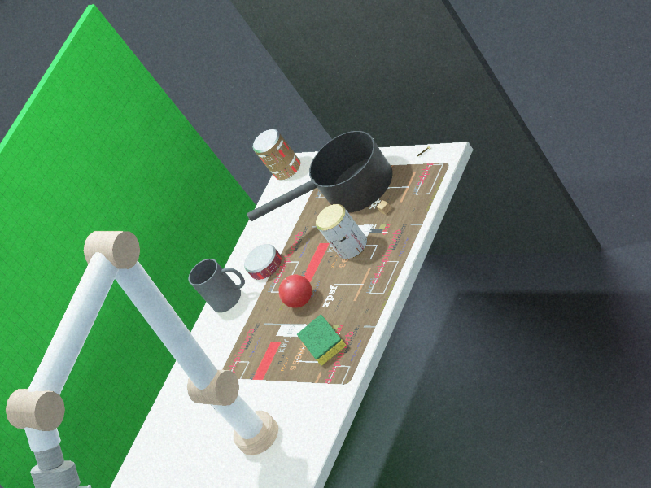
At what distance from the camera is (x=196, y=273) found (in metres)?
3.771

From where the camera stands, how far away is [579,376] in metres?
3.938

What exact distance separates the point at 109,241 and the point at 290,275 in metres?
0.658

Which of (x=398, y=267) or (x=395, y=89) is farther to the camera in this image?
(x=395, y=89)

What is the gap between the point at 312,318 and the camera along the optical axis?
3.602 metres

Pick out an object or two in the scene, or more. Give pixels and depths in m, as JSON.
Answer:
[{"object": "mug", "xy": [216, 285], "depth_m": 3.721}]

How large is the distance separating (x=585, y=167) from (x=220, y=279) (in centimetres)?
118.8

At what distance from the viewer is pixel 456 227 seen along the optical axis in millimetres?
4338

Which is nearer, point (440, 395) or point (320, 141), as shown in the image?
point (440, 395)

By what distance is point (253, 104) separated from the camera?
213.41 inches

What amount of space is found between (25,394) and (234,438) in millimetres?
596

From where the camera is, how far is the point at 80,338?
301.6 centimetres

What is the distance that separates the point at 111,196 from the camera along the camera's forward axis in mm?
3914

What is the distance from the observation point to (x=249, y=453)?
3.407m

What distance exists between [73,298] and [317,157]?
0.946 metres

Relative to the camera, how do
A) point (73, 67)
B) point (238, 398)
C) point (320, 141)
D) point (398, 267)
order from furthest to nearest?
point (320, 141) → point (73, 67) → point (398, 267) → point (238, 398)

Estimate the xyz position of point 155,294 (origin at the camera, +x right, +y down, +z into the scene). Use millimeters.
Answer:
(-325, 96, 3163)

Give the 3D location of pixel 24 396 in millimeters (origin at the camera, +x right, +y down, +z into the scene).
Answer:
(-539, 273, 2955)
